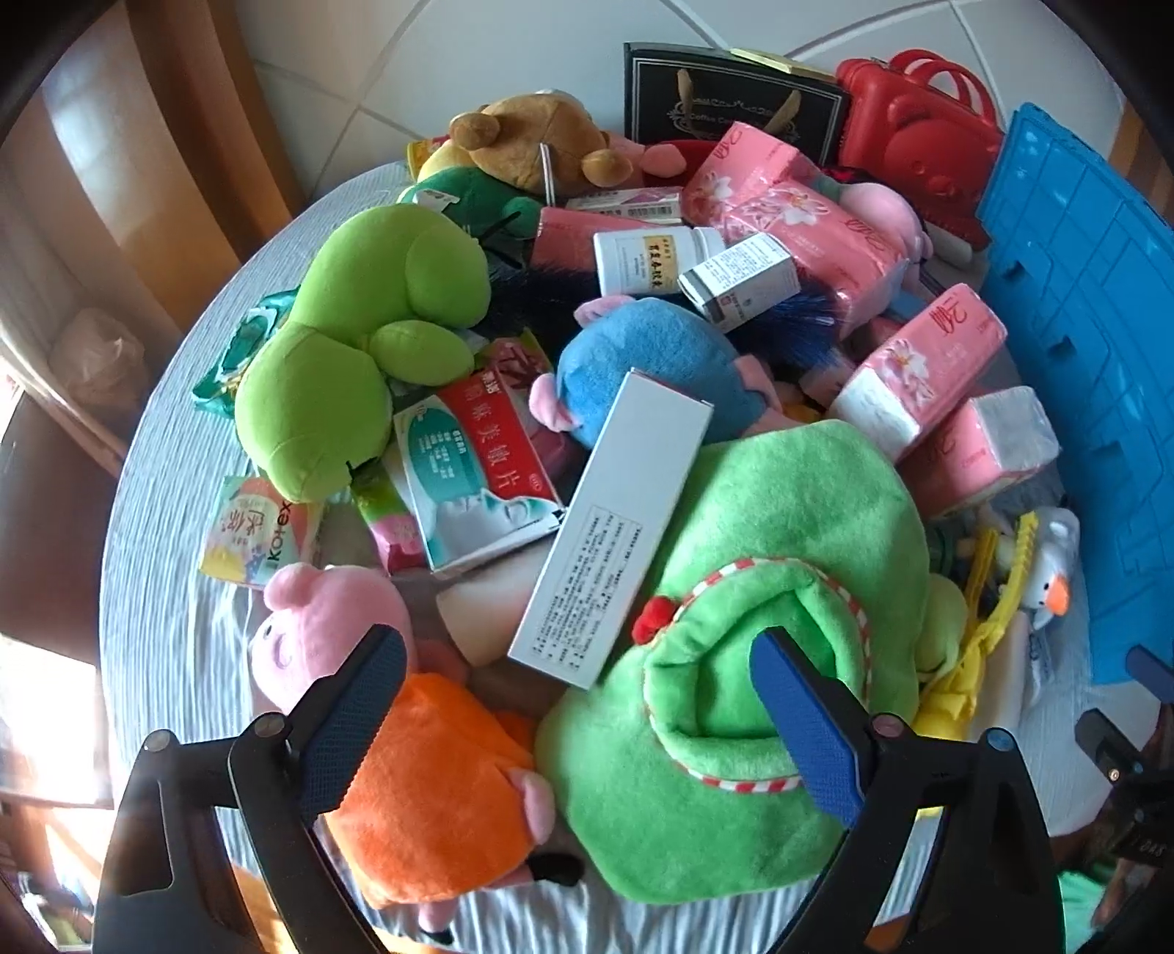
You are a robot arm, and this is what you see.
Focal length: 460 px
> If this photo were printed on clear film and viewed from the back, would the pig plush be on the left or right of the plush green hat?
right
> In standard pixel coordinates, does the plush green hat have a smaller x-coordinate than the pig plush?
no
